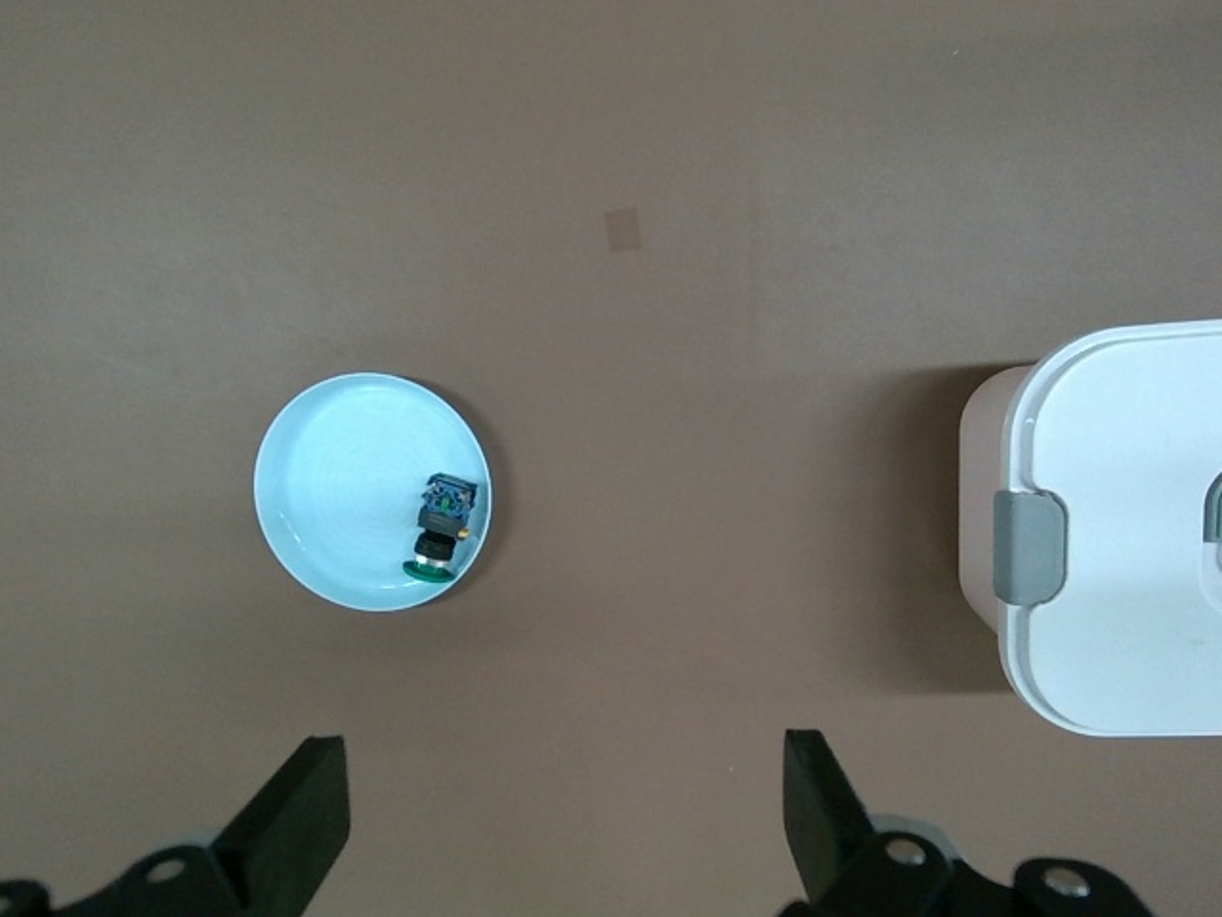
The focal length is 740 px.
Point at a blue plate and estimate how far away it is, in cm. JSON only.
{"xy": [344, 488], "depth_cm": 58.4}
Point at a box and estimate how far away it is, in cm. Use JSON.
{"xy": [1117, 537], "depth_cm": 40.6}
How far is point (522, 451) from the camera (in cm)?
57.6
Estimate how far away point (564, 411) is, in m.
0.570
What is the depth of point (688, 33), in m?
0.530
